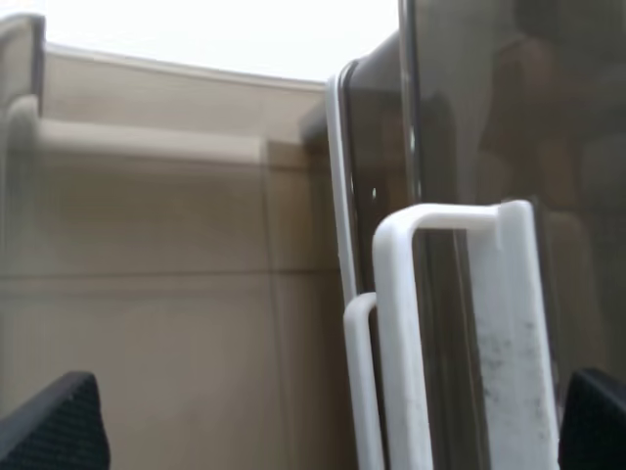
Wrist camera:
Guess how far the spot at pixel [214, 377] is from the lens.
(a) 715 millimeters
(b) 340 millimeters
(b) 340 millimeters
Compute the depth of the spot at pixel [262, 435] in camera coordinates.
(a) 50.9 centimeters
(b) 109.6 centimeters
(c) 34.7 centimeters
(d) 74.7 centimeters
(c) 34.7 centimeters
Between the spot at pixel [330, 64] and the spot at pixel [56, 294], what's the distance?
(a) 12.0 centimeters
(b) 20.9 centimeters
(b) 20.9 centimeters
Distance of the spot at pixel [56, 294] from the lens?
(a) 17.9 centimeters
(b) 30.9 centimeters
(b) 30.9 centimeters
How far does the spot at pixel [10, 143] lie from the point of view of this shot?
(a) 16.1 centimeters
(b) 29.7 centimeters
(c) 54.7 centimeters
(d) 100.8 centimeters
(b) 29.7 centimeters
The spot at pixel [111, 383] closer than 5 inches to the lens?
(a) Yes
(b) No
(b) No
